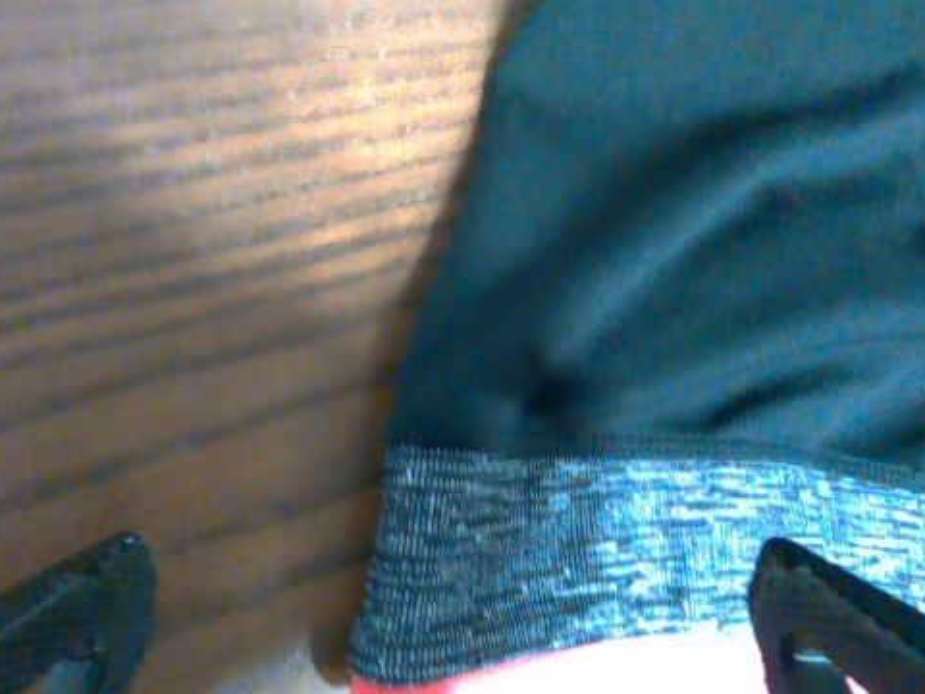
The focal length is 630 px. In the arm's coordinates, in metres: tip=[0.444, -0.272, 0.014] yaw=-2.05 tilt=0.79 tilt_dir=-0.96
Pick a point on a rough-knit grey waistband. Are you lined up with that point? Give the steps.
Rough-knit grey waistband: at (550, 552)
Spot straight below the gripper: (388, 555)
Error right in the image ≈ 0.032 m
Error up in the image ≈ 0.001 m
Image right, in the arm's axes = (cos(yaw), sin(yaw)) = (cos(-2.05), sin(-2.05)) = (-0.461, -0.887)
Image up, in the arm's axes = (-sin(yaw), cos(yaw)) = (0.887, -0.461)
Move = error right × image right + error up × image up = 0.032 × (-0.461, -0.887) + 0.001 × (0.887, -0.461) = (-0.014, -0.029) m
New position = tip + move = (0.444, -0.272) + (-0.014, -0.029) = (0.430, -0.301) m
Distance to move = √((-0.014)² + (-0.029)²) = 0.032 m
Lined up (within 0.02 m)? 0.032 ≥ 0.02, so no
